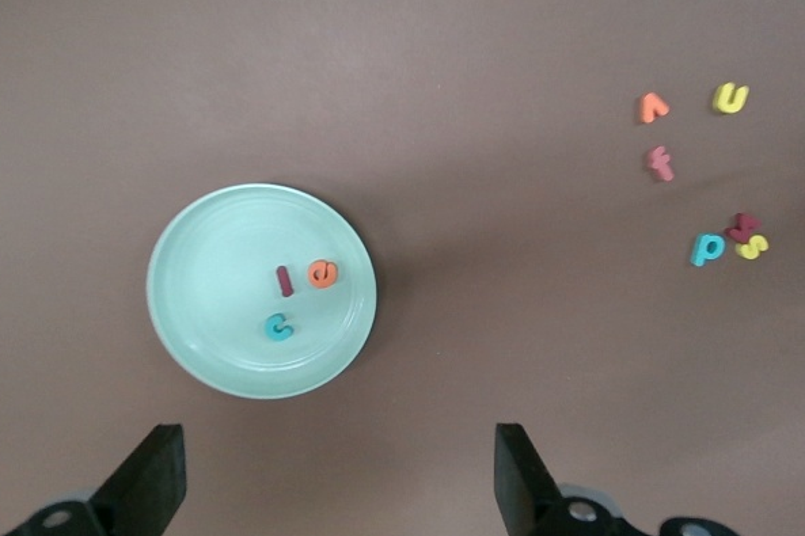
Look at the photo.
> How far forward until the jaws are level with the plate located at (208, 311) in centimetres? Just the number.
31
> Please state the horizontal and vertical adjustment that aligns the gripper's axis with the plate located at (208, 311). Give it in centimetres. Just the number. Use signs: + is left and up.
+14, -3
